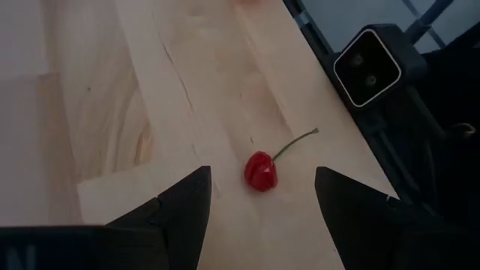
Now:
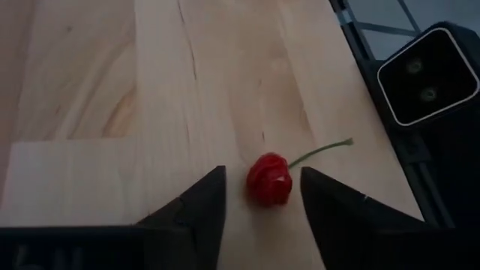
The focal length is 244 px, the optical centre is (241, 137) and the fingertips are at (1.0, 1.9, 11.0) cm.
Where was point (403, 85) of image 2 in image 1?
[353, 74]
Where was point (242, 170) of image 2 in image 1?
[240, 168]
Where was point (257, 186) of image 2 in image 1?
[252, 178]
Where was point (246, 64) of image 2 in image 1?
[227, 83]
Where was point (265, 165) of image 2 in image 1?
[255, 162]
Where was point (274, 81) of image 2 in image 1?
[252, 92]
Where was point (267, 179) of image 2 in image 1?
[258, 172]
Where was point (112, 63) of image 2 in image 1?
[127, 107]
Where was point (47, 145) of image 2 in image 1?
[100, 181]
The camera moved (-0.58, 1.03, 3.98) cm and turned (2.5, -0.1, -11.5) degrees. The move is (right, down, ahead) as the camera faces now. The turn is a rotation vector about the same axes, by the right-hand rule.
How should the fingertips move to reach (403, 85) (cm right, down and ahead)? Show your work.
In image 1: (353, 74)
Lens distortion: small
Corrected for the turn = (353, 74) rotated by (-2.5, 0.1, 11.5) degrees = (362, 108)
Shift in x = 362 - 403 = -41 px
Pixels from centre = 362 - 241 = 121 px
Depth = (focal length * move right - pixels from centre * move ahead) / shift = (244 * (-0.58) - 121 * 3.98) / (-41) = (-141.52 - 481.58) / (-41) = -623.1 / (-41) = 15.2 cm
Right of the camera = (x - centre x) * depth / focal length = (403 - 241) * 15.2 / 244 = 10.1 cm
Down from the camera = (y - centre y) * depth / focal length = (85 - 137) * 15.2 / 244 = -3.2 cm
Offset = (right, down, depth) - fingertips = (10.1, -3.2, 15.2) - (1.0, 1.9, 11.0) = (9.1, -5.1, 4.2) cm
Would closing now pinch that exact spot? no
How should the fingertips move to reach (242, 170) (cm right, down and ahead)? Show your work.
In image 1: (240, 168)
Lens distortion: small
Corrected for the turn = (240, 168) rotated by (-2.5, 0.1, 11.5) degrees = (233, 178)
Shift in x = 233 - 242 = -9 px, too small to triangulate
Estimated depth ≈ 11.9 cm
Right of the camera = (x - centre x) * depth / focal length = (242 - 241) * 11.9 / 244 = 0.0 cm
Down from the camera = (y - centre y) * depth / focal length = (170 - 137) * 11.9 / 244 = 1.6 cm
Offset = (right, down, depth) - fingertips = (0.0, 1.6, 11.9) - (1.0, 1.9, 11.0) = (-1.0, -0.3, 0.9) cm
Would closing now pinch that exact spot? maybe
